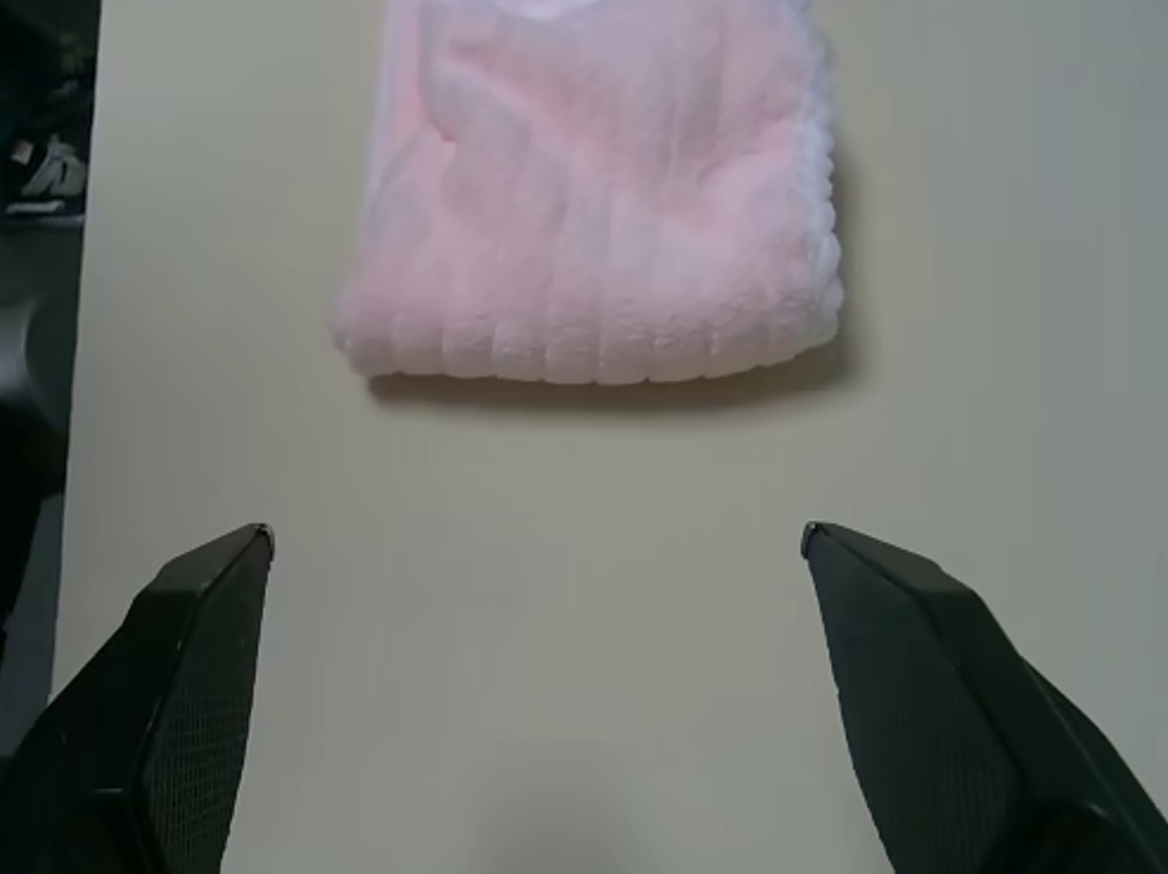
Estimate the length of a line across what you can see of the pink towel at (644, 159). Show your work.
Physical size ≈ 13.3 cm
Edge pixels: (370, 159), (830, 159)
Size in the image = 830 - 370 = 460 px
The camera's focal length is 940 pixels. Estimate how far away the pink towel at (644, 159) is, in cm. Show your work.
Distance = focal length * physical size / size in the image = 940 * 13.3 / 460 = 27.2 cm
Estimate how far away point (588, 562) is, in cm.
22.5
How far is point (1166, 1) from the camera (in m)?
0.251
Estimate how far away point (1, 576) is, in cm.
44.9
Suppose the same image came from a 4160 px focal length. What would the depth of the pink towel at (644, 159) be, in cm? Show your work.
Distance = focal length * physical size / size in the image = 4160 * 13.3 / 460 = 120.3 cm
